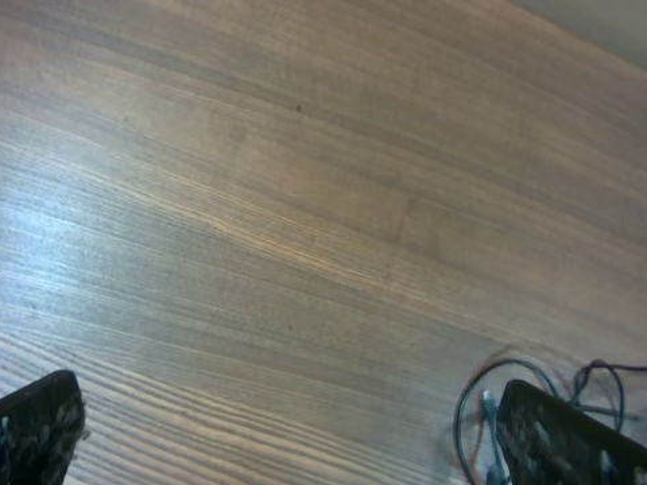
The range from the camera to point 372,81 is 17.3 inches.
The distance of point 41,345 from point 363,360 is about 9.8 inches.
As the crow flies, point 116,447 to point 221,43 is 13.8 inches.
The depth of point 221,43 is 15.7 inches.
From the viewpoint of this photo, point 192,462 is 12.4 inches away.
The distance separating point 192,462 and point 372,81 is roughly 14.8 inches.
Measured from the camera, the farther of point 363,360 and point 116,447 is point 363,360.
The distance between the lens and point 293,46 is 16.6 inches.
